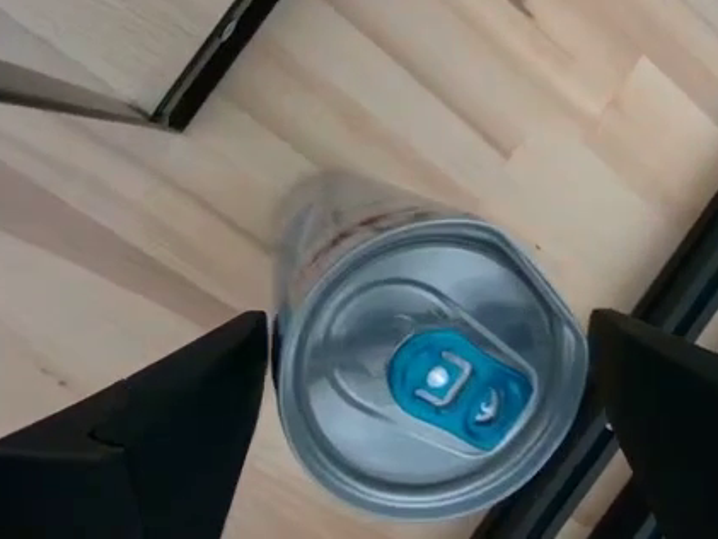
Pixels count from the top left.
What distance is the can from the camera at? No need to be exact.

84 mm

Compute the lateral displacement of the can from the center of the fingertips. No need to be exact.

left: 3 mm

